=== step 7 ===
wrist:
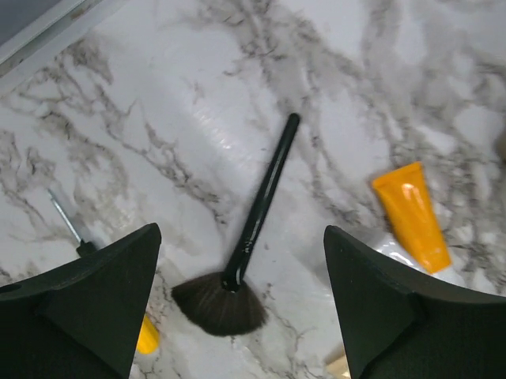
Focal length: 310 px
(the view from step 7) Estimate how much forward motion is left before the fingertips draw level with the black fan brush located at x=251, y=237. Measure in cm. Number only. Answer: 5.2
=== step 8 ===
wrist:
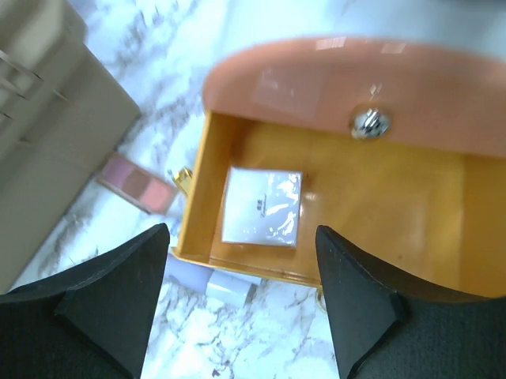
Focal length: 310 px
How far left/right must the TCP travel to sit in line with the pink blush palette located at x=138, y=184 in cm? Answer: 14.3 to the left
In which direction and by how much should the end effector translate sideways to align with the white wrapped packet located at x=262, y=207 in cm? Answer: 1.2 to the right
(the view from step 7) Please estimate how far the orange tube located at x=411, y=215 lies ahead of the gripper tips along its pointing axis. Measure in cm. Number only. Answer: 6.8
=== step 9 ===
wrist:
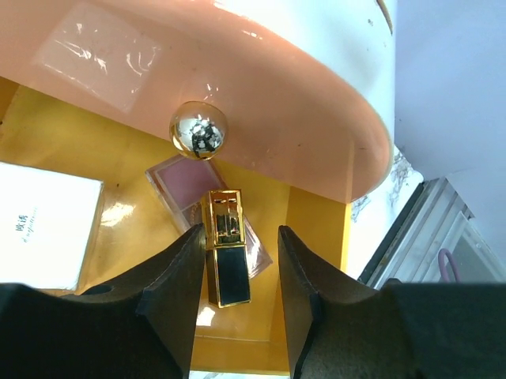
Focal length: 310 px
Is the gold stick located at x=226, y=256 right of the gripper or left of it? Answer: left
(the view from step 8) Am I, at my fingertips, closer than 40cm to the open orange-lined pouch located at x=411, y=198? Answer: yes
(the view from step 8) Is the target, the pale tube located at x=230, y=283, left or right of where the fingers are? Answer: left
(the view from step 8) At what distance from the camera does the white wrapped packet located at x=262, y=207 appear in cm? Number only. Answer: 23.0
